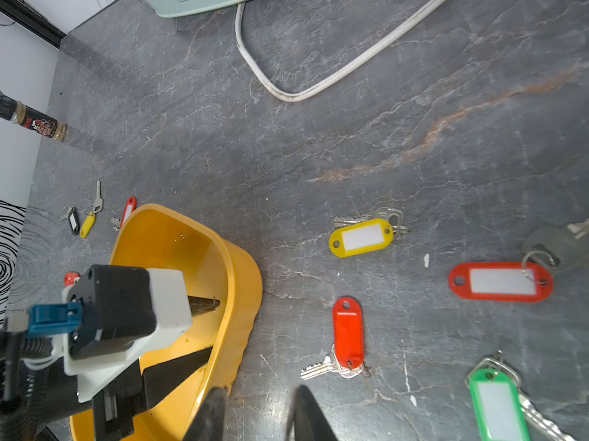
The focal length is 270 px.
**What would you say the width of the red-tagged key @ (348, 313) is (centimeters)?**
Approximately 2.1 cm.

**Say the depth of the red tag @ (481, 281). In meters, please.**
Approximately 0.171 m.

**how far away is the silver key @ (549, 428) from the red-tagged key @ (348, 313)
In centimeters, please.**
Approximately 11.8 cm.

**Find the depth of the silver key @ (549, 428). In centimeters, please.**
Approximately 14.9 cm.

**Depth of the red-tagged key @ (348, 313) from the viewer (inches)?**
Approximately 8.3 in.

